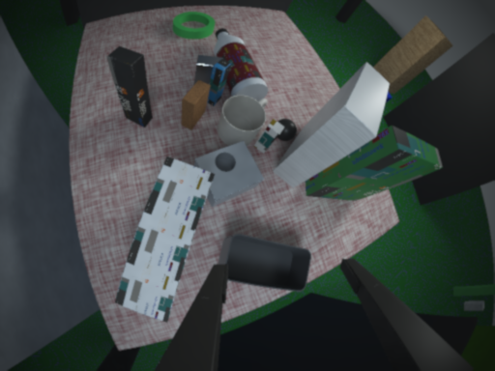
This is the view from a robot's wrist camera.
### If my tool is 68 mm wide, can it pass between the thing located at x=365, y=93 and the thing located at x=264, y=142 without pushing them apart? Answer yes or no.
No.

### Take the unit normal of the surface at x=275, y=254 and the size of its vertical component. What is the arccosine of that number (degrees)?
0°.

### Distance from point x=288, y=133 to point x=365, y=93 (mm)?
170 mm.

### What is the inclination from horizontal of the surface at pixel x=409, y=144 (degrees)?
0°.

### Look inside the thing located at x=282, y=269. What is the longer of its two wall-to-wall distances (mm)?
118 mm.

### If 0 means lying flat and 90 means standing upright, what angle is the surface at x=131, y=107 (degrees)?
90°.

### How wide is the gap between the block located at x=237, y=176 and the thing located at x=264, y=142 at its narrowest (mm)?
34 mm.

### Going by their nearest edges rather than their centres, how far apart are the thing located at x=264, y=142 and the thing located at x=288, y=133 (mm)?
18 mm.

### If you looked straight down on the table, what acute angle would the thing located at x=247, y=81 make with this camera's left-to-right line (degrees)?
70°.

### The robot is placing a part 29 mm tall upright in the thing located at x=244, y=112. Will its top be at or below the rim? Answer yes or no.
Yes.

